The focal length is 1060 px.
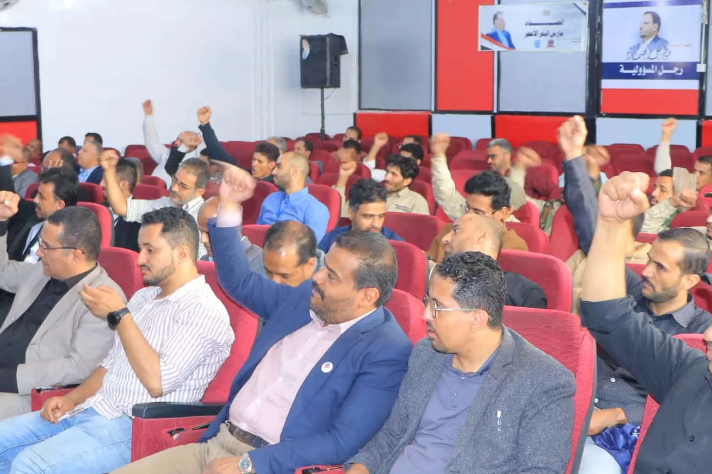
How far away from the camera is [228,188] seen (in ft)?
11.3

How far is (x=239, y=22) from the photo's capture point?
597 inches

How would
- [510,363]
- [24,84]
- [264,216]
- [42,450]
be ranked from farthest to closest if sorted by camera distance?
[24,84] → [264,216] → [42,450] → [510,363]

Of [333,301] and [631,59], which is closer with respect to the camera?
[333,301]

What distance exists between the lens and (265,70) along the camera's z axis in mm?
15561

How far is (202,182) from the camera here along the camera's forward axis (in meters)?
5.81

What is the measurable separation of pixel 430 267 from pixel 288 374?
161cm

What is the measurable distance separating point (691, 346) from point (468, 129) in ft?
38.1

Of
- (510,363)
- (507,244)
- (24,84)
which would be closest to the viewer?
(510,363)

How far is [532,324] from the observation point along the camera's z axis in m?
3.01

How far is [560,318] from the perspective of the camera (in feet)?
9.68

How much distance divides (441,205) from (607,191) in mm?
4415

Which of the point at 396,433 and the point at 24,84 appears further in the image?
the point at 24,84

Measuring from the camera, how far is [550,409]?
2593mm

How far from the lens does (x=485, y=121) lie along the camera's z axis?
551 inches

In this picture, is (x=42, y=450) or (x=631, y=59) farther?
(x=631, y=59)

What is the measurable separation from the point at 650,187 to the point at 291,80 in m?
9.30

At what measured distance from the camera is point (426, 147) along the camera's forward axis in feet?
45.2

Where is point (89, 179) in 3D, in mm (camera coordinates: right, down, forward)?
(-2068, -448, 8070)

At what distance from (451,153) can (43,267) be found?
355 inches

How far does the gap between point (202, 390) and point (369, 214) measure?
141 centimetres

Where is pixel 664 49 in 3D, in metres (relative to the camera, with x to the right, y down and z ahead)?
(3.51, -2.14, 12.63)

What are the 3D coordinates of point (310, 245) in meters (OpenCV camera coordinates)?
(-0.15, 0.03, 3.38)
